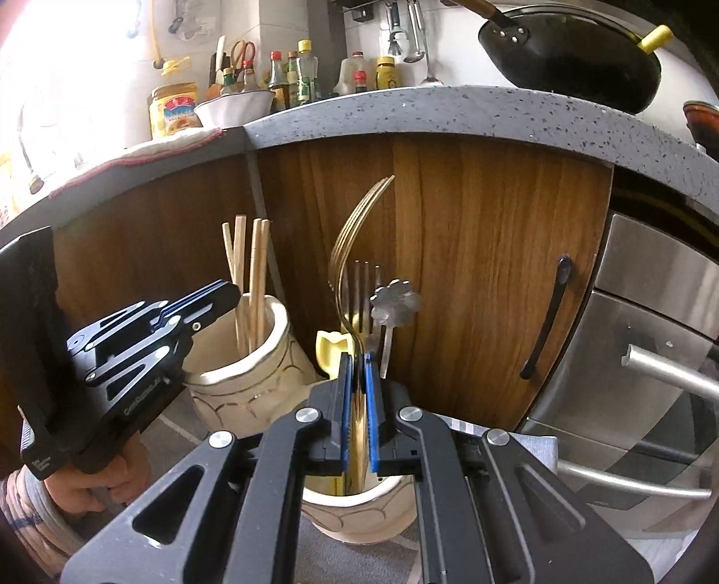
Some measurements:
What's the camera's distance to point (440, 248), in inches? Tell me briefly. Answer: Point (440, 248) lies at roughly 11.2 inches from the camera.
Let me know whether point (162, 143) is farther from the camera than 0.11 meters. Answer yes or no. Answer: yes
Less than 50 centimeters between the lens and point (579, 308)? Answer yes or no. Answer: yes
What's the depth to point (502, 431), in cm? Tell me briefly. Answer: Along the camera's viewing axis, point (502, 431) is 6.6 centimeters out.
